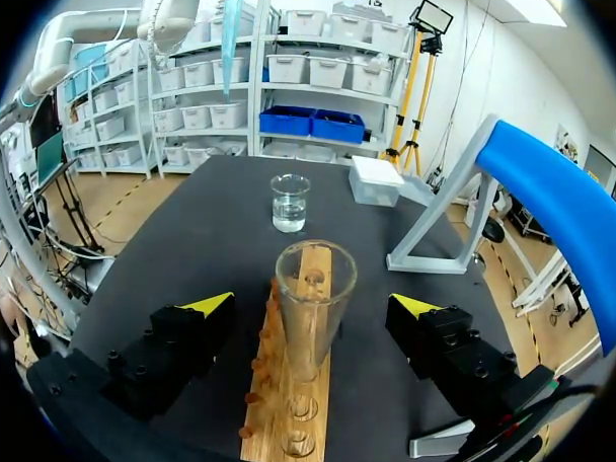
Prompt: depth of the spot at x=367, y=87
A rough figure will do. Write numbers in words.
Response: one hundred twenty-nine centimetres

Prompt: Guess how far the spot at x=293, y=207 is from the lens. A rough figure will do. Write numbers in words.
Response: thirty-four centimetres

Prompt: How far back from the lens is the spot at x=415, y=92? A rough figure will do. Write numbers in words.
Response: one hundred sixty-three centimetres

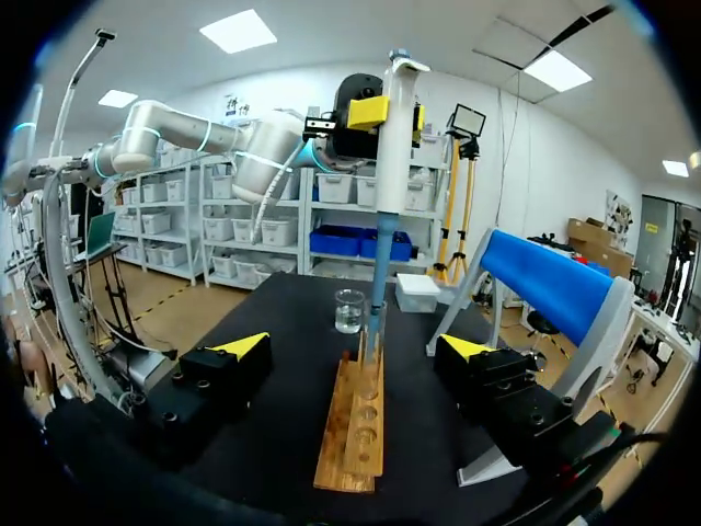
Prompt: depth of the pipette seen at x=389, y=164
A rough figure will do. Write numbers in words.
Response: sixteen centimetres

Prompt: Guess how far the rack seen at x=356, y=422 is from the lens. A rough figure will do. Write numbers in words.
Response: nineteen centimetres

Prompt: How far back from the lens is the spot at x=199, y=316? A rough figure will do. Write numbers in words.
Response: one hundred sixty-six centimetres

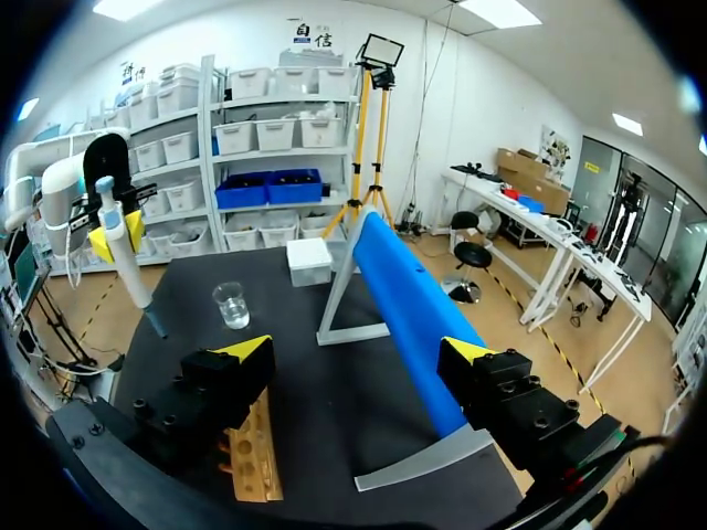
Prompt: depth of the spot at x=296, y=434
A rough figure will do. Write numbers in words.
Response: twenty-seven centimetres

Prompt: Guess how far the spot at x=277, y=388 is from the lens. A rough figure will do. Write numbers in words.
Response: thirty-four centimetres

Prompt: How far back from the lens is the spot at x=354, y=366? A rough figure will do. Write numbers in words.
Response: thirty-nine centimetres

